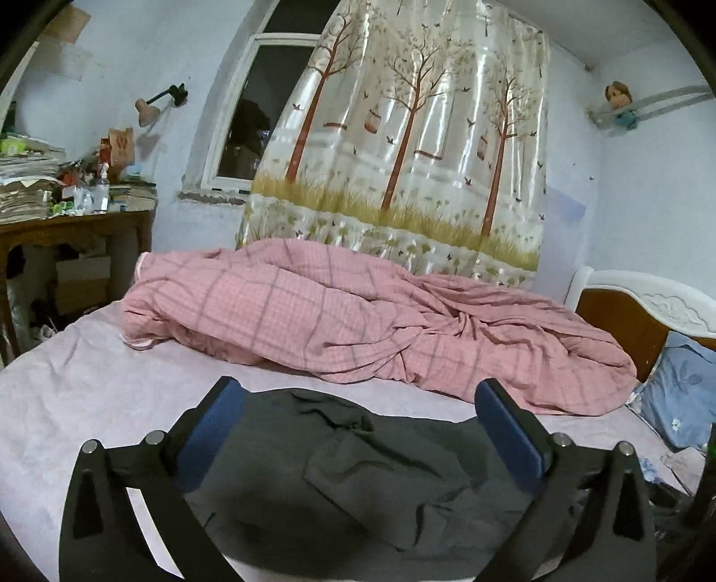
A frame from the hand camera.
can see the pink checked quilt	yep
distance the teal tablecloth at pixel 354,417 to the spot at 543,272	teal tablecloth not visible
